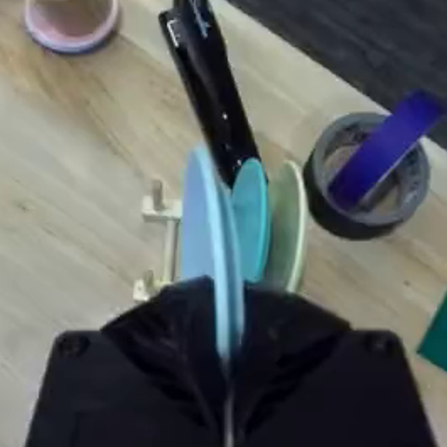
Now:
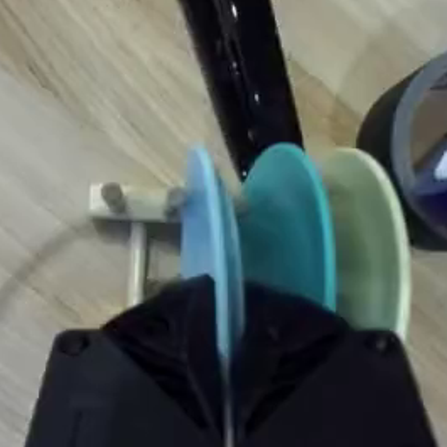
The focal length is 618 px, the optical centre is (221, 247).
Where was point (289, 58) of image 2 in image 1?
[253, 126]
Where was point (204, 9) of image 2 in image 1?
[205, 105]
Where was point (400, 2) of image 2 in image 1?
[322, 98]
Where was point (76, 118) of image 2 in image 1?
[133, 170]
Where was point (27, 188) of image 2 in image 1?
[105, 210]
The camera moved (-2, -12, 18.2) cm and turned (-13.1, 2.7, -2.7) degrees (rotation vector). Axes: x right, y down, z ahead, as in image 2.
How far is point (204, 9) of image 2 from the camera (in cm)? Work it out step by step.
In image 1: (205, 105)
Lens distortion: small
Corrected for the turn = (205, 105) rotated by (13.1, -2.7, 2.7) degrees = (184, -57)
Shift in y = -57 - 9 = -66 px
Pixels from centre = -57 - 247 = -304 px
Depth = (focal length * move down - pixels from centre * move ahead) / shift = (618 * (-12) - (-304) * 18.2) / (-66) = (-7416 - (-5532.8)) / (-66) = -1883.2 / (-66) = 28.5 cm
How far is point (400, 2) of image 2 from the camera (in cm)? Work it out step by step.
In image 1: (322, 98)
Lens distortion: small
Corrected for the turn = (322, 98) rotated by (13.1, -2.7, 2.7) degrees = (311, -57)
Shift in x = 311 - 400 = -89 px
Pixels from centre = 311 - 221 = 90 px
Depth = (focal length * move right - pixels from centre * move ahead) / shift = (618 * (-2) - 90 * 18.2) / (-89) = (-1236 - 1638) / (-89) = -2874 / (-89) = 32.3 cm
